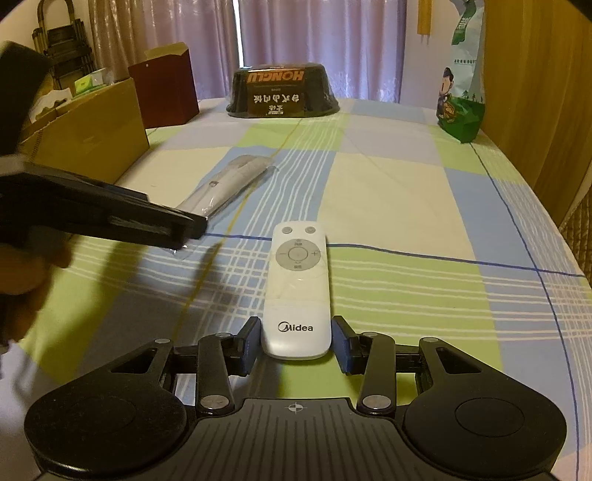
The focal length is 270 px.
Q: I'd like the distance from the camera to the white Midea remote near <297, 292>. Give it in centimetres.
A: 15.2
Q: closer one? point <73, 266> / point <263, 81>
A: point <73, 266>
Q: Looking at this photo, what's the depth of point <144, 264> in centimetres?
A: 21.6
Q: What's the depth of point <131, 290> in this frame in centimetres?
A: 19.7
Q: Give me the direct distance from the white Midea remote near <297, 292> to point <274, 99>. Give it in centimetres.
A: 39.8
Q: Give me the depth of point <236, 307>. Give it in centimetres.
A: 18.5
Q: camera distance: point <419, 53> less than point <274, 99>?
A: No
